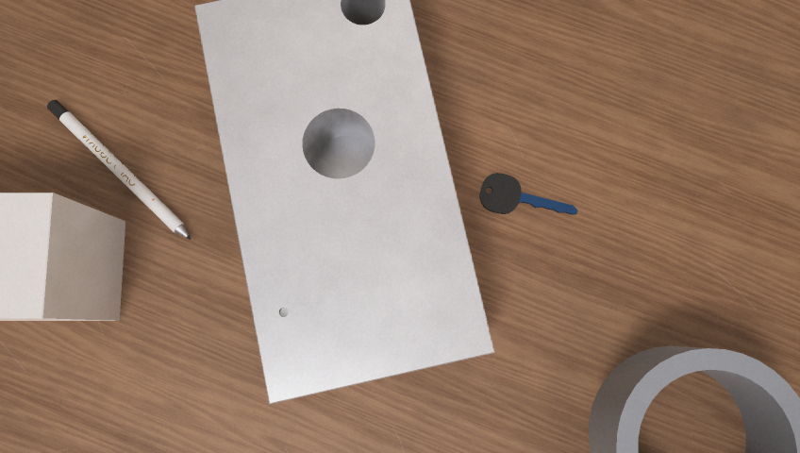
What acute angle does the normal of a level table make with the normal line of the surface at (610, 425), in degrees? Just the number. 90
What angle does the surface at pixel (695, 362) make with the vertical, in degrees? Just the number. 90
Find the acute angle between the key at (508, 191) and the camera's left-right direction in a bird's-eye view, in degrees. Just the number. 14
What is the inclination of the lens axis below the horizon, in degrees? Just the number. 81
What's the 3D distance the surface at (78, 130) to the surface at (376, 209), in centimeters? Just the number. 19.0
